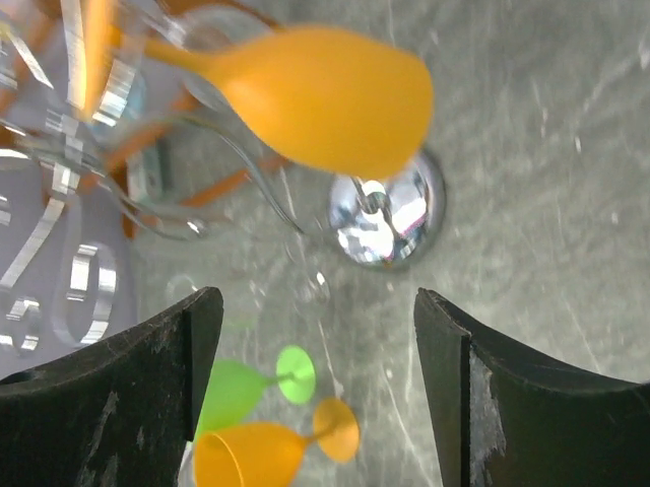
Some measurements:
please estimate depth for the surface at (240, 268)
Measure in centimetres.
Its depth is about 66.9 cm.
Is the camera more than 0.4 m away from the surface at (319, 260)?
Yes.
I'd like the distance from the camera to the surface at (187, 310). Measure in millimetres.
The surface at (187, 310) sits about 117 mm away.
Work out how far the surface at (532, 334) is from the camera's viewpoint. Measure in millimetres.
Around 379 mm.
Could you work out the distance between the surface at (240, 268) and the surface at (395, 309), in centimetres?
Estimated: 28.2 cm.
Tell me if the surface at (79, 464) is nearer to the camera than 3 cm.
No.
